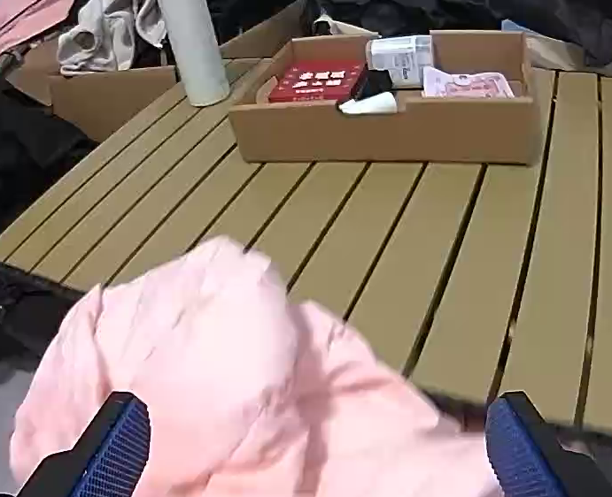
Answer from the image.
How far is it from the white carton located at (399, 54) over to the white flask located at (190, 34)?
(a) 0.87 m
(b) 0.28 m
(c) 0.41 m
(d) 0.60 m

b

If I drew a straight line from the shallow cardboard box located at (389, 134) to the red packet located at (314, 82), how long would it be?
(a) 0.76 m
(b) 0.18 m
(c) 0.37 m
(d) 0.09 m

b

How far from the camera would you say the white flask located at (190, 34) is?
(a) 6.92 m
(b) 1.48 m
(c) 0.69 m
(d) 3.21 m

c

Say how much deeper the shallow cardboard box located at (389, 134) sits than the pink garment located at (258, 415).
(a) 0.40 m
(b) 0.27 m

b

